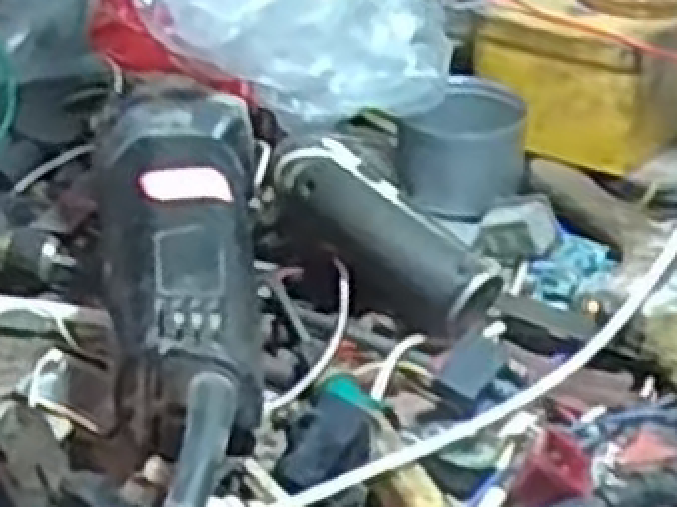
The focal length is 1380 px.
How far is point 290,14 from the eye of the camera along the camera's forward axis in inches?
24.56

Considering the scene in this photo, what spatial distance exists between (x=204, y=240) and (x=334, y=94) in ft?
0.48

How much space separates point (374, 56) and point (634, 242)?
145mm

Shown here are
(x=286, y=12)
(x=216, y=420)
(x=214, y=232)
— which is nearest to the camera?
(x=216, y=420)

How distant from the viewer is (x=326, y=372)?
0.55 meters

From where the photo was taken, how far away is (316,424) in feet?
1.69

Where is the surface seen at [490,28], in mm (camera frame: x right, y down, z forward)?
(79, -118, 735)

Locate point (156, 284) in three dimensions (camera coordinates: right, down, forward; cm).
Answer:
(-6.7, 1.2, 51.1)

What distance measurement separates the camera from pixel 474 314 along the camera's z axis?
1.899ft

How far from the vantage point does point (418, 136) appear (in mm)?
691

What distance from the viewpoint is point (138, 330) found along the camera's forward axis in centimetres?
49.6

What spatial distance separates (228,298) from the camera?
1.677 ft

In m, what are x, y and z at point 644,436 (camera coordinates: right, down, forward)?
(0.115, 0.069, 0.549)

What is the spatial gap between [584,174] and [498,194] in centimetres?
4.3

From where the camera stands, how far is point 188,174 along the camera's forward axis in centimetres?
57.5

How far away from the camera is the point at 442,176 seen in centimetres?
70.0

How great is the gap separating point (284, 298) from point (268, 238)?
0.10 m

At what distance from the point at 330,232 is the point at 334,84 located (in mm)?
86

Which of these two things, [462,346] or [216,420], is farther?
[462,346]

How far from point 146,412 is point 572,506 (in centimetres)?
14.9

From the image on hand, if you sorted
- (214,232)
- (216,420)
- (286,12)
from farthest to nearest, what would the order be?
(286,12)
(214,232)
(216,420)

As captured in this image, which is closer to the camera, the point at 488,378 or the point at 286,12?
the point at 488,378
